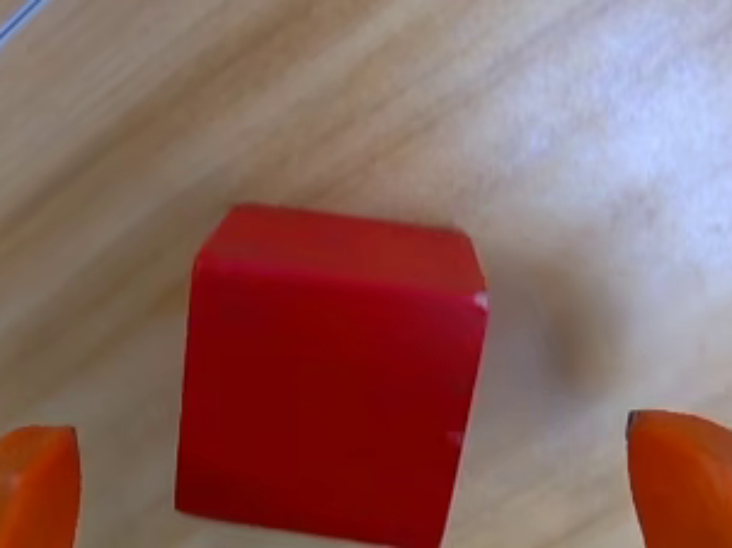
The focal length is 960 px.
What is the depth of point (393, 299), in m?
0.13
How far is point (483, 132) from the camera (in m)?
0.15
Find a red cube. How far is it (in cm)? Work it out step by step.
Pixel: (328, 372)
Opposite edges: (184, 351), (474, 397)
Span in pixels = √((474 − 184)² + (397 − 351)²) = 294 px
True span ≈ 4.0 cm
Depth = focal length × true span / span in pixels = 960 × 4.0 / 294 = 13.1 cm
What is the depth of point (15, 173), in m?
0.16
